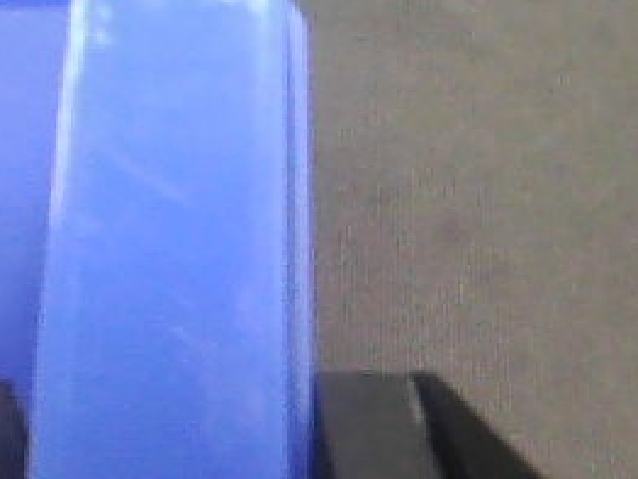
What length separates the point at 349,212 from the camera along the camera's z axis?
1.730ft

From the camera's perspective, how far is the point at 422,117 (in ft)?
1.819

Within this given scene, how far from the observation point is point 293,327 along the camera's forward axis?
0.106 m

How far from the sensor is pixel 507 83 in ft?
1.864

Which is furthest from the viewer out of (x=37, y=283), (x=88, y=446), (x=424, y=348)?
(x=424, y=348)

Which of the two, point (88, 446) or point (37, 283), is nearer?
point (88, 446)

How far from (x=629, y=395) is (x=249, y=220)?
408 millimetres

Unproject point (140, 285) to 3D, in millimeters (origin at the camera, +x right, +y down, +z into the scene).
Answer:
(-16, 4, 106)

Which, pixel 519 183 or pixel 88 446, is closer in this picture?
pixel 88 446

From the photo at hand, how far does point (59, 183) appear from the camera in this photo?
11.0 centimetres

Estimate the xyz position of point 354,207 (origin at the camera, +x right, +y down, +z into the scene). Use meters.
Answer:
(0.015, -0.014, 0.529)

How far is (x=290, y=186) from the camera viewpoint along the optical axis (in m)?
0.112

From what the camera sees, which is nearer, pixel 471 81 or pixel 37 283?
pixel 37 283

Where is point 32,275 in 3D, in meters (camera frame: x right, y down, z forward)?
(-0.069, 0.009, 0.290)

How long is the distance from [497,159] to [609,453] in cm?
13.4

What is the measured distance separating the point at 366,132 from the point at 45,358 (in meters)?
0.451

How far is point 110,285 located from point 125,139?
0.046 ft

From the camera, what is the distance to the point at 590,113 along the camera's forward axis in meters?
0.562

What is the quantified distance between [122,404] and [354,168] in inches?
17.31

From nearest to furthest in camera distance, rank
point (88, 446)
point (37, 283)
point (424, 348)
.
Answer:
point (88, 446)
point (37, 283)
point (424, 348)

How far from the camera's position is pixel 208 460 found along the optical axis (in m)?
0.102

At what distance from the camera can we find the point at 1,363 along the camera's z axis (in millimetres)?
285

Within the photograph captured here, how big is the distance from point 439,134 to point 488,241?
0.186ft
